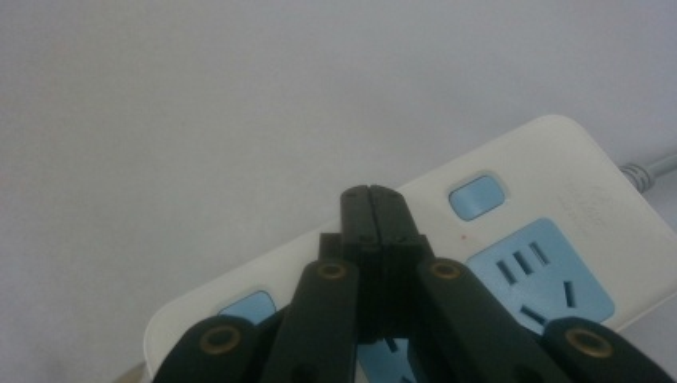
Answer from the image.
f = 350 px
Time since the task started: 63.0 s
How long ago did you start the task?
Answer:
63.0 s
Could you tell me how far apart the spot at (441, 222) and the blue socket @ (543, 276) really are? No need to be exact.
Answer:
Best guess: 3 cm.
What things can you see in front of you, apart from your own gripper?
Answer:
A white power strip and its grey cable
If I'm looking through this camera, how far away is the spot at (441, 222)? No need to be exact.
Answer:
The depth is 11 cm.
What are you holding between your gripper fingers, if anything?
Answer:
Nothing
Is the spot at (55, 61) set back farther from the camera than the blue socket @ (543, 276)?
Answer:
Yes
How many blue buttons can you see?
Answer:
I can see two blue buttons.
